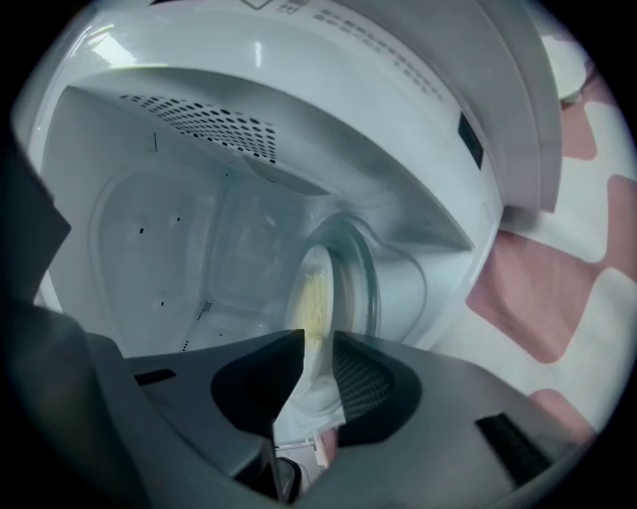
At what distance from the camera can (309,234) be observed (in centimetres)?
27.4

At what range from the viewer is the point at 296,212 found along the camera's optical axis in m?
0.262

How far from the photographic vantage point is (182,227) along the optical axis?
14.7 cm

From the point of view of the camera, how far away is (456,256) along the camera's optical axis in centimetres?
6.1

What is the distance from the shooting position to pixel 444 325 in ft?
0.234

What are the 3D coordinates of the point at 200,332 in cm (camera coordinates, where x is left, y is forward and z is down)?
(21.5, 21.5, 14.6)

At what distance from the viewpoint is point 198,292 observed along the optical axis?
0.729ft

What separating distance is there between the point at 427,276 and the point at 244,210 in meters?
0.266

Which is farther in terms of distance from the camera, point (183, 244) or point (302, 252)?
point (302, 252)

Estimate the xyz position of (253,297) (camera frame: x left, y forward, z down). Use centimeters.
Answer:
(13.8, 30.0, 9.6)

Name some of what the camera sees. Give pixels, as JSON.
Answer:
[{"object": "plate", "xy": [314, 293]}]

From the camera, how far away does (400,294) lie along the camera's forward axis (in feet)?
0.303

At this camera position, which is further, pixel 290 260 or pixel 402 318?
pixel 290 260

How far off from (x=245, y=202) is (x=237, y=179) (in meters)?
0.040

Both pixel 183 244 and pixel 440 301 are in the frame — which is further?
pixel 183 244

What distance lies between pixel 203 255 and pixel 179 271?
0.052m

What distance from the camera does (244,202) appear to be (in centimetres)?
23.4

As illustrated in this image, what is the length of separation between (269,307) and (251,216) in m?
0.200
